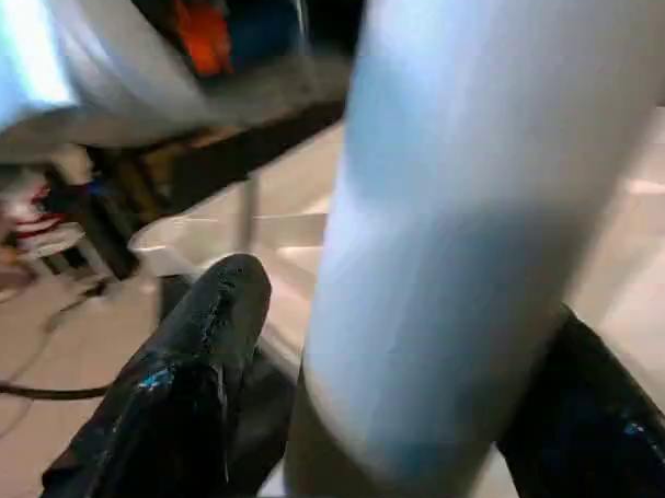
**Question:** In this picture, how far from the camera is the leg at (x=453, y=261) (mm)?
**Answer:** 57mm

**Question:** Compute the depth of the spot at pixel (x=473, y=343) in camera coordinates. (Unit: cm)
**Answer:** 6.3cm

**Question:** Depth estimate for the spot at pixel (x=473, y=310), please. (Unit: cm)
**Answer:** 6.0cm

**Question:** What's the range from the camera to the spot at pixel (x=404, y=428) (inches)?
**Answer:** 2.7in

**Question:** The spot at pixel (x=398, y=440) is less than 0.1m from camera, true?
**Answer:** yep

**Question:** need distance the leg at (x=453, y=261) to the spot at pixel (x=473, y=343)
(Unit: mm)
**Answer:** 14mm

